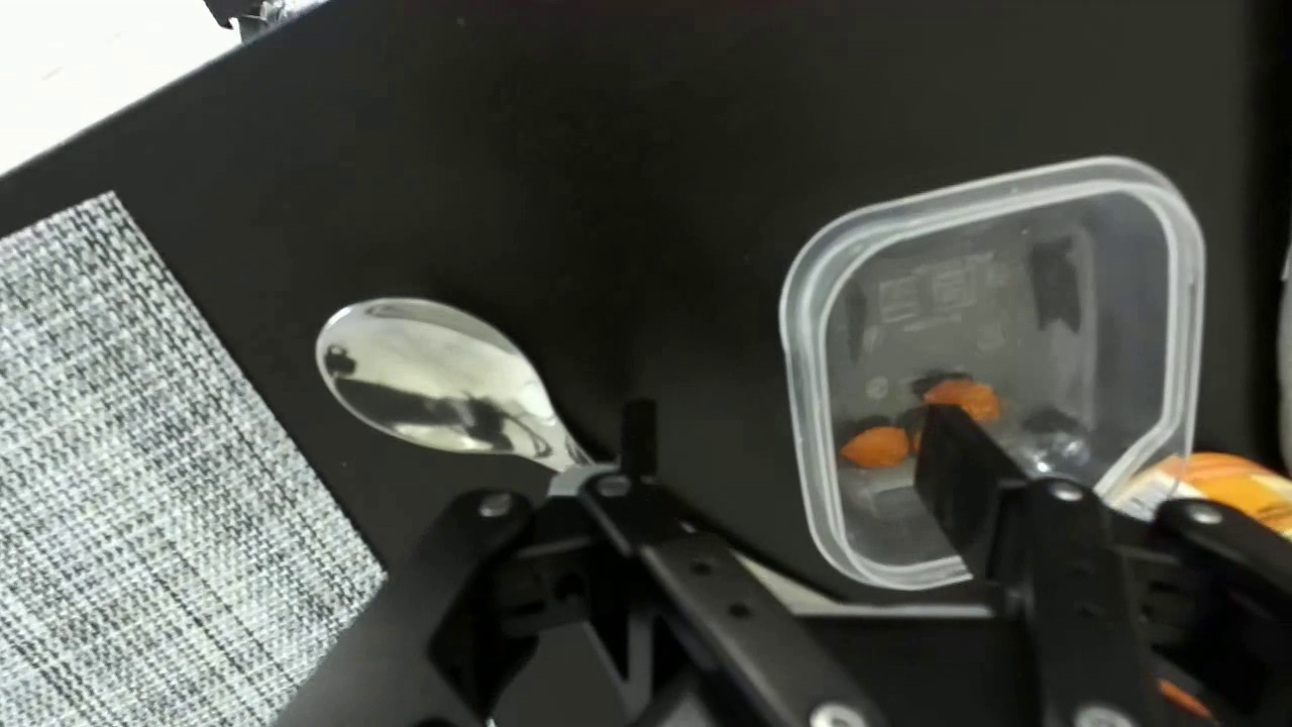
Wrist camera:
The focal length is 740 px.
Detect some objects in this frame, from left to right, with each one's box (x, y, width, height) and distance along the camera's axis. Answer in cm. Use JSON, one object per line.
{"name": "gray woven placemat", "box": [0, 194, 383, 533], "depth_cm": 18.0}
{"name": "silver metal spoon", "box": [316, 298, 274, 174], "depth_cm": 16.1}
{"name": "clear plastic container", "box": [780, 158, 423, 432], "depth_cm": 18.4}
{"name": "orange and white package", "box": [1111, 452, 181, 87], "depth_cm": 18.6}

